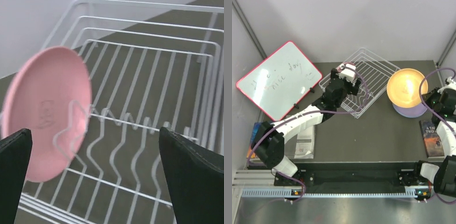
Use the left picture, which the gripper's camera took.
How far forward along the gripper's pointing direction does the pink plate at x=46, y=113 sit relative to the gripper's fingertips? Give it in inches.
5.1 in

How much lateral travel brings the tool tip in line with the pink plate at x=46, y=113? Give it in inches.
Left by 2.8 in

